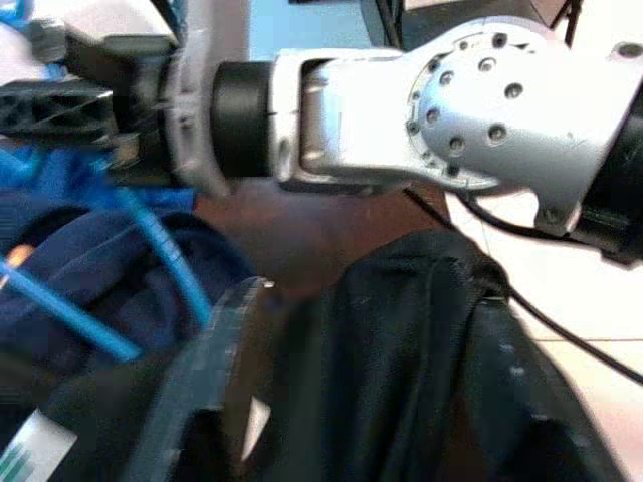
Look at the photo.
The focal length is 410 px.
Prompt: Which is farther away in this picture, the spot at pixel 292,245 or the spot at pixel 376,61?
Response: That would be the spot at pixel 292,245.

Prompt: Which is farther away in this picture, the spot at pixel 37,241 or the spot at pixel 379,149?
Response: That would be the spot at pixel 37,241.

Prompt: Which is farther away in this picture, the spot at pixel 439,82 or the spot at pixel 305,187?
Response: That would be the spot at pixel 305,187.

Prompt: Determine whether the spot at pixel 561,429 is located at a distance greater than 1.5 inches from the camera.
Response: yep

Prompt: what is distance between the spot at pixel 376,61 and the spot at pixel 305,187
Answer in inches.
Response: Estimated: 2 inches.

